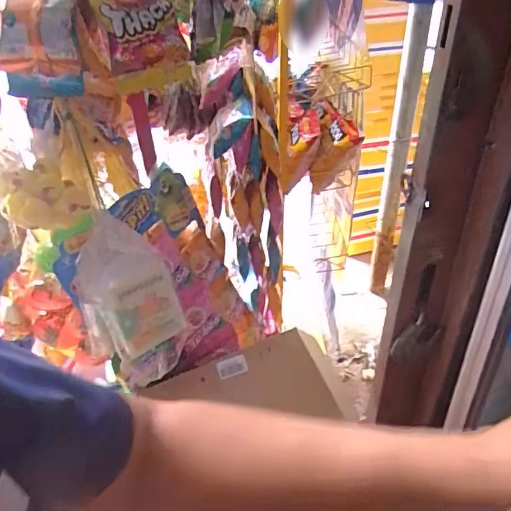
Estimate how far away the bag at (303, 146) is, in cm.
120.9
